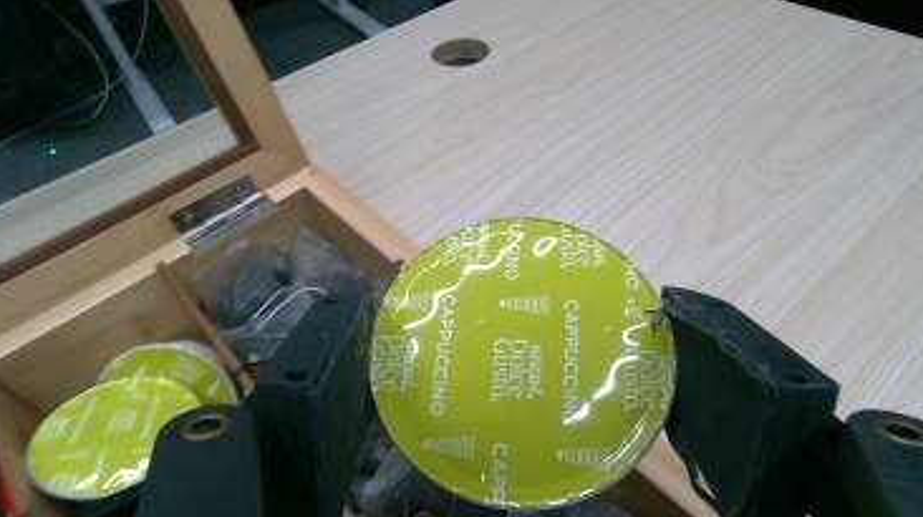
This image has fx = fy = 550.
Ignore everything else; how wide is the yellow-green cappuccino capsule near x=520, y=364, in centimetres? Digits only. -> 4.8
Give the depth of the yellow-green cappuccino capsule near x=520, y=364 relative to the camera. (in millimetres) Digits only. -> 84
